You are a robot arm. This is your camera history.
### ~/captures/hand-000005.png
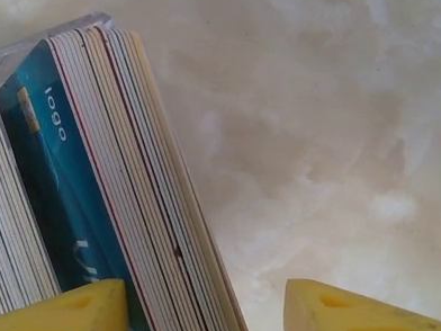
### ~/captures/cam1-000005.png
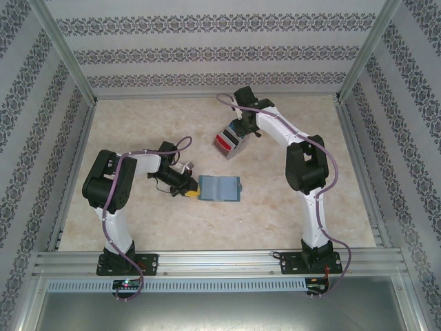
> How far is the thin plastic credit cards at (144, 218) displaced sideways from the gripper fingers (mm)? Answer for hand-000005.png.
left by 12 millimetres
